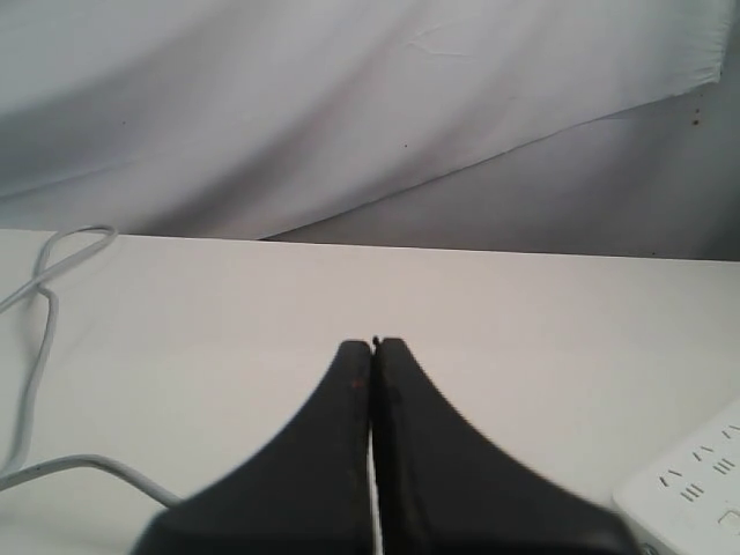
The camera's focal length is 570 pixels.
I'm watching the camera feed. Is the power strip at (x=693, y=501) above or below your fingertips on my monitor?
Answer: Below
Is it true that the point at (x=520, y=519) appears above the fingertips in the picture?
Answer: No
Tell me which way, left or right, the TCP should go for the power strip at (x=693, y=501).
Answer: Right
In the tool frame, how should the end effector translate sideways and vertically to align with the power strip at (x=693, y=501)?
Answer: 0.195 m to the right, 0.192 m down
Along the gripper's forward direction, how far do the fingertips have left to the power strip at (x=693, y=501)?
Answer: Roughly 0.172 m
